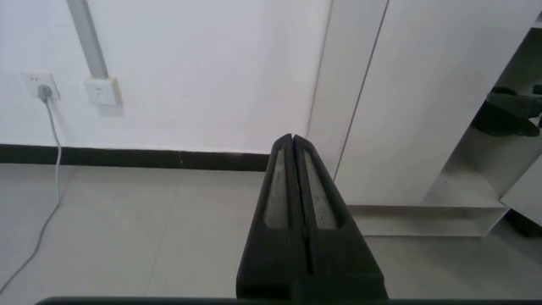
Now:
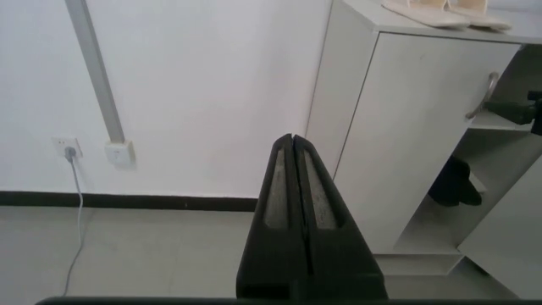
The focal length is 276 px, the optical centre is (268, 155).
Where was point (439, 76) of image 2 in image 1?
out of view
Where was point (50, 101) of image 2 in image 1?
[15, 20]
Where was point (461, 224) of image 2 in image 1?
[505, 169]
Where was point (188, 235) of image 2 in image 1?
[184, 193]
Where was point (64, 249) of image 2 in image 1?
[39, 208]
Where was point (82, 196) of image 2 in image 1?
[62, 150]
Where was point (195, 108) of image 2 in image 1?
[189, 32]
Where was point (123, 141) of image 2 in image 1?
[106, 77]
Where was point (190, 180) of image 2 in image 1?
[186, 129]
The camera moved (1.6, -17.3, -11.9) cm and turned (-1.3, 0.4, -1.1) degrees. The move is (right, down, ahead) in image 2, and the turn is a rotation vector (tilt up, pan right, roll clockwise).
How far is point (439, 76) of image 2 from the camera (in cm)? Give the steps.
In image 1: out of view, so can't triangulate
Depth ≈ 46.0 cm
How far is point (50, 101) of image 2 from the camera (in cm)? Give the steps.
In image 1: (15, 20)
Lens distortion: small
Without the rotation = (15, 20) rotated by (1.3, -0.4, 1.1) degrees = (11, 6)
Disparity in y = 6 − 101 = -95 px
Pixels from centre = 6 − 155 = -149 px
Depth = (focal length × move down − pixels from centre × move ahead) ÷ disparity = (276 × (-17.3) − (-149) × (-11.9)) ÷ (-95) = (-4774.8 − 1773.1) ÷ (-95) = -6547.9 ÷ (-95) = 68.9 cm
